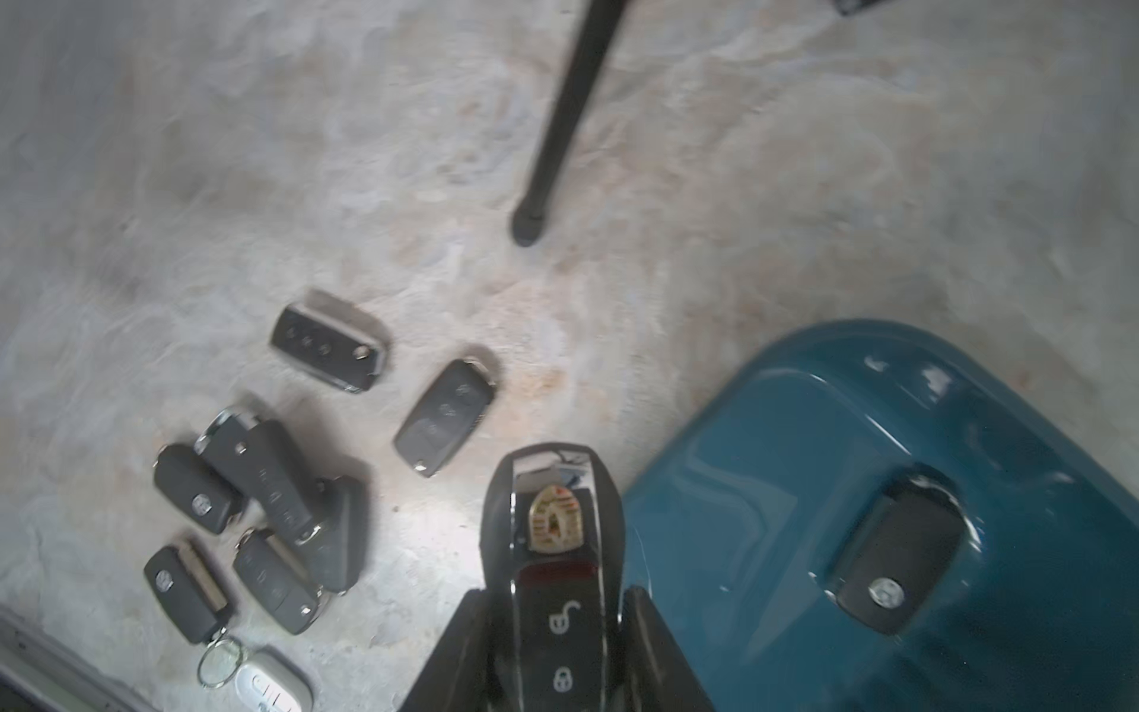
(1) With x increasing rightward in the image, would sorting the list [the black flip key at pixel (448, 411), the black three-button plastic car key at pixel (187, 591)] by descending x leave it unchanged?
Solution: Yes
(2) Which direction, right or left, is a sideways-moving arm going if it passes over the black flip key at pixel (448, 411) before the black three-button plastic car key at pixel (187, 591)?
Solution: Left
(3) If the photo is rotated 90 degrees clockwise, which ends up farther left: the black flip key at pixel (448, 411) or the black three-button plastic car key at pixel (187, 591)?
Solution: The black three-button plastic car key
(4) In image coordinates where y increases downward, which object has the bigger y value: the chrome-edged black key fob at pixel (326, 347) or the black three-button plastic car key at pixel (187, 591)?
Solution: The black three-button plastic car key
